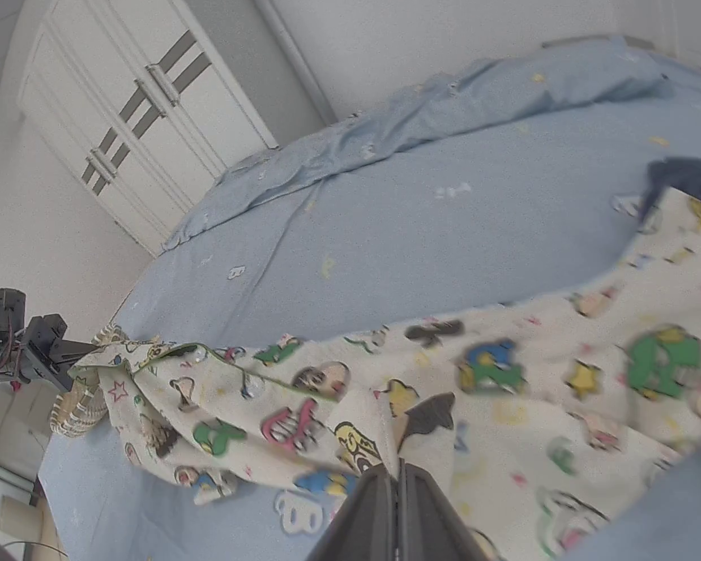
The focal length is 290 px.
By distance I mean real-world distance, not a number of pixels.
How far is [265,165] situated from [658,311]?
0.977 m

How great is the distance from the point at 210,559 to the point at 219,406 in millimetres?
152

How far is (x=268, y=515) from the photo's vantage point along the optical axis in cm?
18.9

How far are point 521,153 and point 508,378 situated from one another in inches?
14.72

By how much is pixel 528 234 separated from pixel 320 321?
24.3 centimetres

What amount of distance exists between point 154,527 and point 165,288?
654 millimetres

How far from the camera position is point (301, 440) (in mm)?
173

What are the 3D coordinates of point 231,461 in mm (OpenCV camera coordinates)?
(-88, 124, 179)

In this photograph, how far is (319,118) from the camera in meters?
1.569

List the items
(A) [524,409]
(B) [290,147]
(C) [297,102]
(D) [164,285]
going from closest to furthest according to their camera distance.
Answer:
(A) [524,409] → (D) [164,285] → (B) [290,147] → (C) [297,102]

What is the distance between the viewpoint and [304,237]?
0.503 m

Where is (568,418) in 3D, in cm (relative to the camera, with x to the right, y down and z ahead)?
(11.0, 6.8, 11.3)

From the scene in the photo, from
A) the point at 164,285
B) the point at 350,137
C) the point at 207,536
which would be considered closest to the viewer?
the point at 207,536

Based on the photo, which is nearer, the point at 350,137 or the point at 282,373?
the point at 282,373

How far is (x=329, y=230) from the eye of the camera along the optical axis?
0.474m

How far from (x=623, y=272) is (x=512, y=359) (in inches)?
4.12

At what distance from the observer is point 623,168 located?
0.262m

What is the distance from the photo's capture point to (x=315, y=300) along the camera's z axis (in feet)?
1.185

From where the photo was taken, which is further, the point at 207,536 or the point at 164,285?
the point at 164,285

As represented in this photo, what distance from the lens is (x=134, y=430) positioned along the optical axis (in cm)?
23.2

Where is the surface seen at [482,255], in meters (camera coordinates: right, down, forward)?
(0.132, -0.027, 0.278)

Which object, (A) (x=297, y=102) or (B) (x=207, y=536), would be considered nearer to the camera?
(B) (x=207, y=536)

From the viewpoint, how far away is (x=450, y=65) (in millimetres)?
1227
